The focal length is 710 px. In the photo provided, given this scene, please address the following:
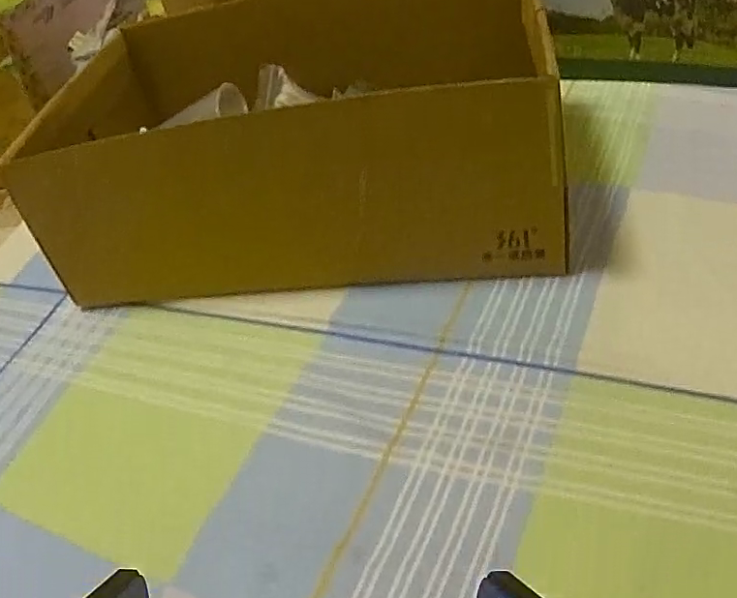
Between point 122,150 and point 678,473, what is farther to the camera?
point 122,150

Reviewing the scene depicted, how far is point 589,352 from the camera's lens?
37.0cm

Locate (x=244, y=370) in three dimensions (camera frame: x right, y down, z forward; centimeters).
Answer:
(-7.1, 4.0, 41.0)

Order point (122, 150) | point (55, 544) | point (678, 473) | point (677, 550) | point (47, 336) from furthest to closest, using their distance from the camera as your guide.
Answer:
1. point (47, 336)
2. point (122, 150)
3. point (55, 544)
4. point (678, 473)
5. point (677, 550)

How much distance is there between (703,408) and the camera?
1.079 feet

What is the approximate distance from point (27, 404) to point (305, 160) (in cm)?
23.4

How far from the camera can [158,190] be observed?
15.90 inches

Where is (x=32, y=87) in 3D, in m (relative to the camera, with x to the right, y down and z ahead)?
(-0.585, -0.398, 1.163)

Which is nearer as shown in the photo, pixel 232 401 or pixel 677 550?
pixel 677 550

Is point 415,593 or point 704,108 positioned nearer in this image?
point 415,593

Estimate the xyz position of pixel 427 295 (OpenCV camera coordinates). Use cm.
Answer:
(3.5, -0.2, 42.6)

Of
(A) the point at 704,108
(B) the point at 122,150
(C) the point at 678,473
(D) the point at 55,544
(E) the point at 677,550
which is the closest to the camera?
(E) the point at 677,550

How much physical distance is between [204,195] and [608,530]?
0.276 m

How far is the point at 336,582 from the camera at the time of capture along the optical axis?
0.296 meters

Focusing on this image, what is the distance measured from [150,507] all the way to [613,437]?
0.232 metres

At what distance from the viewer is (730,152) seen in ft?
1.589

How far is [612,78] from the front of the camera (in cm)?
58.6

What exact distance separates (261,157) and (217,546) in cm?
20.2

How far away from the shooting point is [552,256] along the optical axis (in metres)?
0.408

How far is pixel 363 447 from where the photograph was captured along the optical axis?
35.2cm

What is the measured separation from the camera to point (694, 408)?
330 millimetres

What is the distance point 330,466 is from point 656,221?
0.855 feet

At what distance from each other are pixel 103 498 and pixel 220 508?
7.0cm
